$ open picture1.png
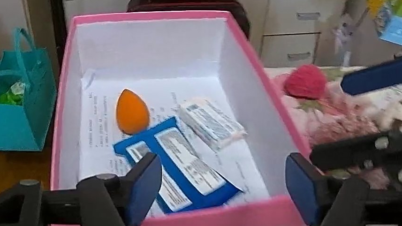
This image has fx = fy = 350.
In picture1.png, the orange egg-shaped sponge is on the left.
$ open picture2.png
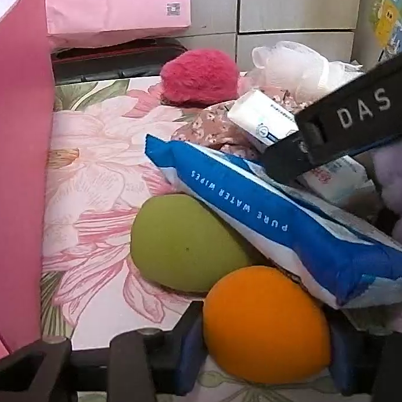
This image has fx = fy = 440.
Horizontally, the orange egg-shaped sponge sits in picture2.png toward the right.
